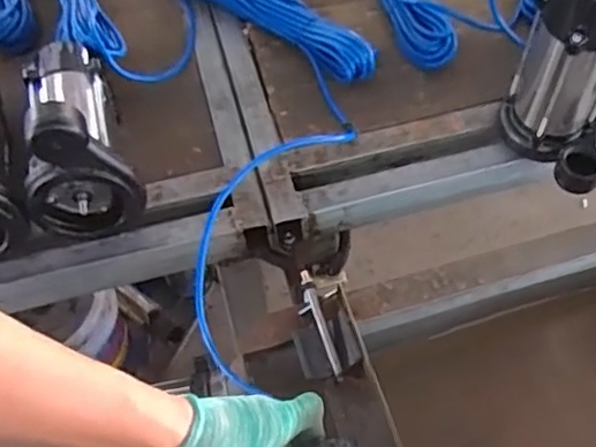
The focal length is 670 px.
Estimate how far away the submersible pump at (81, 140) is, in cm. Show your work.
Edges: (40, 49), (104, 236)
Real span ≈ 22.6 cm
Span in the image = √((104 − 40)² + (236 − 49)²) = 198 px
Depth = focal length × real span / span in the image = 670 × 22.6 / 198 = 76.5 cm
